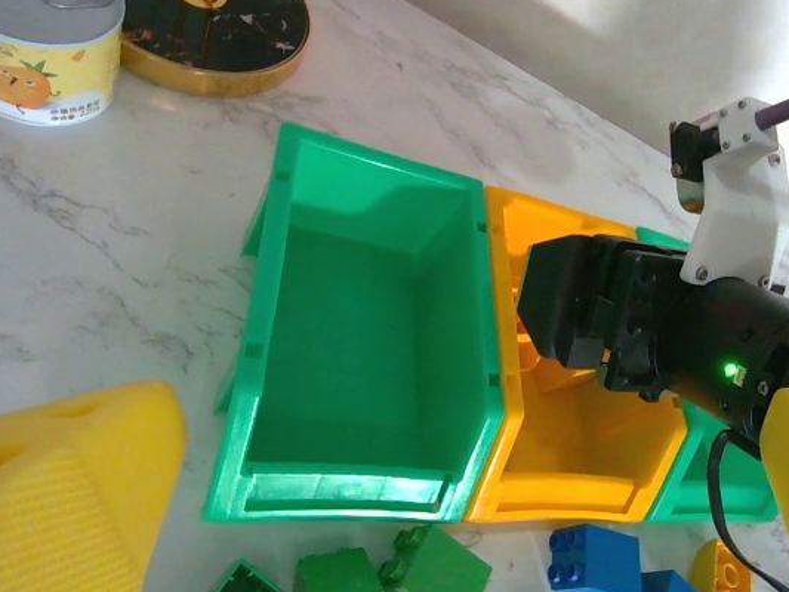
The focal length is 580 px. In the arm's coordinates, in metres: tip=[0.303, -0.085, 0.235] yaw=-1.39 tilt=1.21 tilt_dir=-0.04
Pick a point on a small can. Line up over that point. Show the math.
Small can: pixel (46, 30)
Spot straight below the gripper: (216, 559)
Error right in the picture ~ -0.146 m
Error up in the picture ~ 0.208 m
Picture right, in the arm's axes = (cos(yaw), sin(yaw)) = (cos(-1.39), sin(-1.39)) = (0.180, -0.984)
Picture up, in the arm's axes = (-sin(yaw), cos(yaw)) = (0.984, 0.180)
Move = error right * picture right + error up * picture up = -0.146 * (0.180, -0.984) + 0.208 * (0.984, 0.180) = (0.178, 0.181) m
Target = tip + move = (0.303, -0.085) + (0.178, 0.181) = (0.481, 0.096) m
Length of the move = sqrt(0.178**2 + 0.181**2) = 0.254 m
Lined up before moving (within 0.02 m)? 0.254 >= 0.02, so no
